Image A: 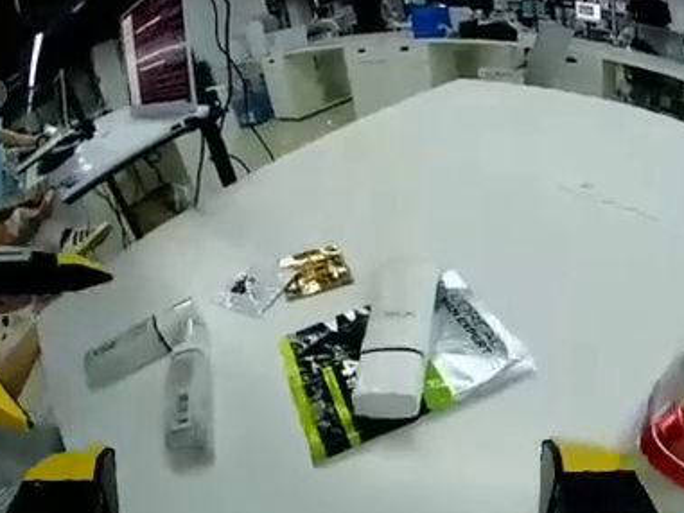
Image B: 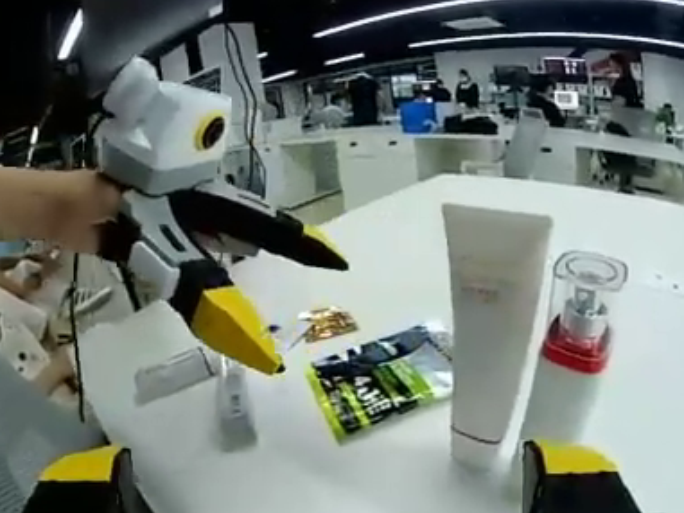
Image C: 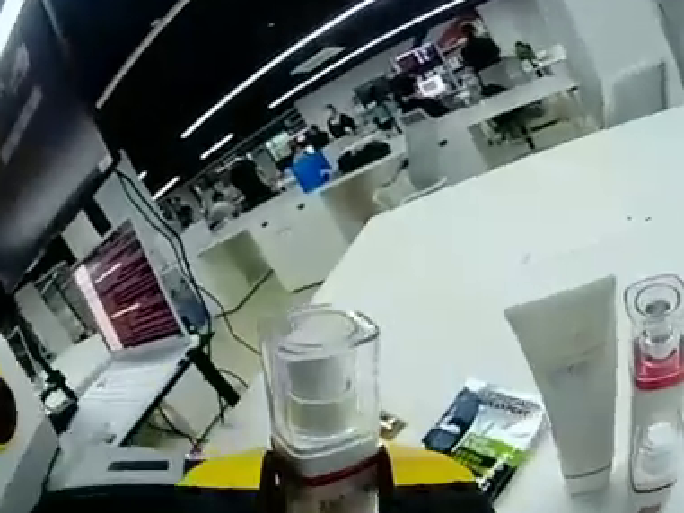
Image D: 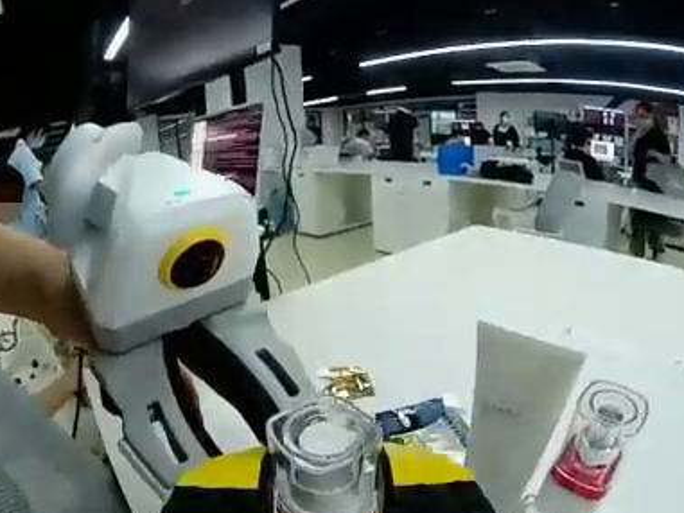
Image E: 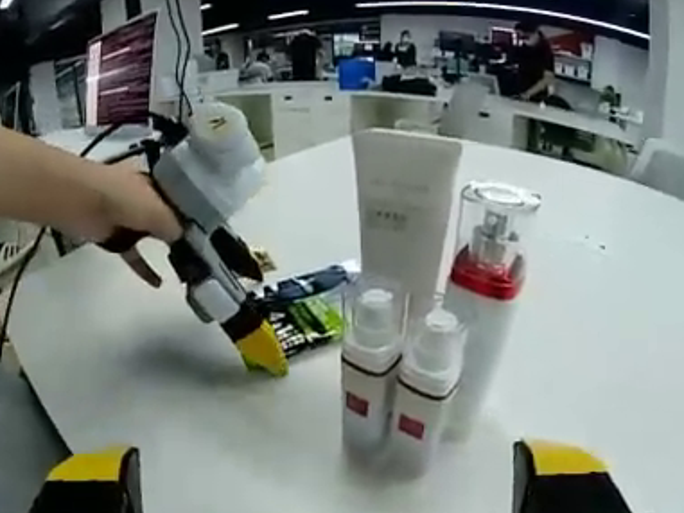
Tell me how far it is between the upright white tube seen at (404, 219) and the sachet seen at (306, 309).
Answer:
The straight-line distance between the upright white tube seen at (404, 219) and the sachet seen at (306, 309) is 19.0 centimetres.
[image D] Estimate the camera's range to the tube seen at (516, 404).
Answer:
Seen from the camera, the tube seen at (516, 404) lies at a depth of 17.7 centimetres.
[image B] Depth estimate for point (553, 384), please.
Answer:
The camera sees point (553, 384) at a depth of 17.0 centimetres.
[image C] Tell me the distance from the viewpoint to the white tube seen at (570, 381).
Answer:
The white tube seen at (570, 381) is at a depth of 17.7 centimetres.
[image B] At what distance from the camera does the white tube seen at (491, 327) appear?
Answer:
The range from the camera to the white tube seen at (491, 327) is 20.0 centimetres.
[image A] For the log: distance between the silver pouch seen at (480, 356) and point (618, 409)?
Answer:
Straight-line distance, the silver pouch seen at (480, 356) to point (618, 409): 11.0 centimetres.
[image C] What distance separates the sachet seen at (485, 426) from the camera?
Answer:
The estimated depth of the sachet seen at (485, 426) from the camera is 33.0 centimetres.
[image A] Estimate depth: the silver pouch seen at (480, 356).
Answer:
The silver pouch seen at (480, 356) appears at a camera distance of 24.6 centimetres.
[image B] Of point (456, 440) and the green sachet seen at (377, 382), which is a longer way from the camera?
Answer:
Comparing the green sachet seen at (377, 382) and point (456, 440), the more distant object is the green sachet seen at (377, 382).
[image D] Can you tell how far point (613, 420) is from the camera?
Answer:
Point (613, 420) is at a depth of 13.4 centimetres.
